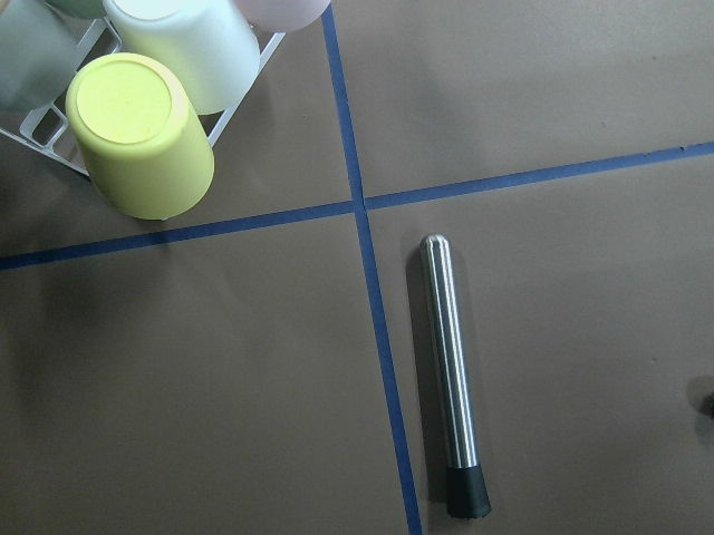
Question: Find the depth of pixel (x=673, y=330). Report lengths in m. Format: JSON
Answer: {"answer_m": 0.405}

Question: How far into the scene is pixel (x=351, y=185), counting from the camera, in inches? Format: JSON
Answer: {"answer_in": 16.1}

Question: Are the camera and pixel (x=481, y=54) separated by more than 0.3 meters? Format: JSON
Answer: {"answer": true}

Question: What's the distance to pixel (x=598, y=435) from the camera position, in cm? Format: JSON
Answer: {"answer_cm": 39.8}

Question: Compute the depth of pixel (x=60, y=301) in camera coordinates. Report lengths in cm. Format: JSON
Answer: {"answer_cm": 39.9}

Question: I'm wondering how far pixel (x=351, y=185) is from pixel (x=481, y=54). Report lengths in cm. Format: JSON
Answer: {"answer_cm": 15.0}

